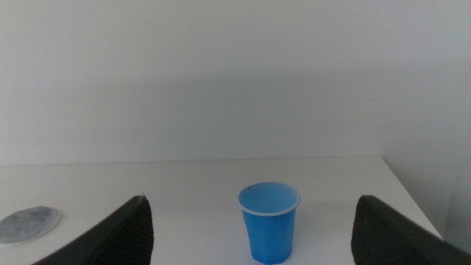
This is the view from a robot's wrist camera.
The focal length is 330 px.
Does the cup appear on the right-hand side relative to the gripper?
Yes.

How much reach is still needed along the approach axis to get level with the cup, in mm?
~197 millimeters.

